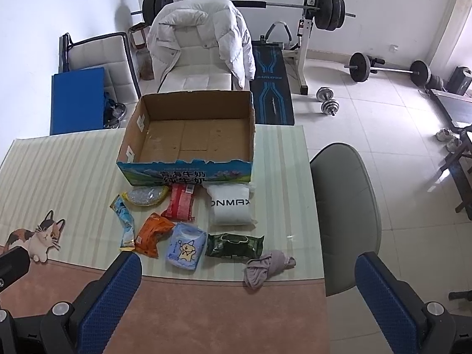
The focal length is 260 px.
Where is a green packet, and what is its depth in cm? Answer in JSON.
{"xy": [223, 245], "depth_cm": 54.9}
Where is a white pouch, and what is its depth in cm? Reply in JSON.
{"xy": [230, 198], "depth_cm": 60.9}
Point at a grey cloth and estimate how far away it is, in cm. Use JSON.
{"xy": [274, 262], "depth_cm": 56.1}
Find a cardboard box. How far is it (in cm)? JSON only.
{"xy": [184, 136], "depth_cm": 75.2}
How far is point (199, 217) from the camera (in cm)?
62.3
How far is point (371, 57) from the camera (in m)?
2.209
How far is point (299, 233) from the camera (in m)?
0.608
